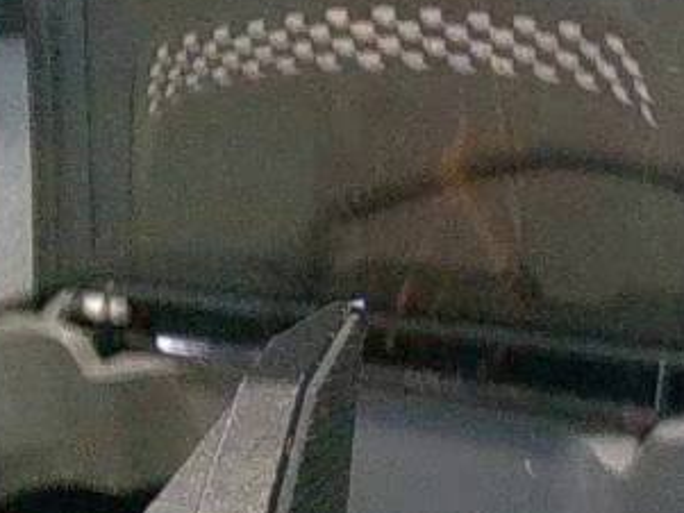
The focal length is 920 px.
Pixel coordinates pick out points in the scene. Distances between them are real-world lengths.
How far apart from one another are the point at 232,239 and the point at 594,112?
20.3cm

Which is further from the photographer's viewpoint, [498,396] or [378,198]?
[378,198]

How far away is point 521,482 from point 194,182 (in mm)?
228

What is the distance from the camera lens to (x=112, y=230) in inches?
20.30

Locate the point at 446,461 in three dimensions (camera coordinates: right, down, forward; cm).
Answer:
(4.5, 8.8, 39.6)

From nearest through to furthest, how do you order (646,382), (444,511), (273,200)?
(646,382) < (444,511) < (273,200)

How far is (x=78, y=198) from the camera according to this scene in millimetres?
522

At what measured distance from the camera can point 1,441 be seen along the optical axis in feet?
1.621

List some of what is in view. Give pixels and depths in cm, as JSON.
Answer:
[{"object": "lid", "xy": [478, 107], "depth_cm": 39.7}]

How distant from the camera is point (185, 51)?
0.473m

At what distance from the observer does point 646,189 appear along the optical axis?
14.13 inches

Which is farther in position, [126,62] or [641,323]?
[126,62]

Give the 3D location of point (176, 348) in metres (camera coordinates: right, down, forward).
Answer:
(-0.080, 0.045, 0.476)

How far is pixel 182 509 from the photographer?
0.080m

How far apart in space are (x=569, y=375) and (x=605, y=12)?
0.488 feet

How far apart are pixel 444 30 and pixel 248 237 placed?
15.1 centimetres

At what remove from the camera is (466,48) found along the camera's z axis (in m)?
0.393

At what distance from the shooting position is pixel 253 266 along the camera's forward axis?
48.1 centimetres
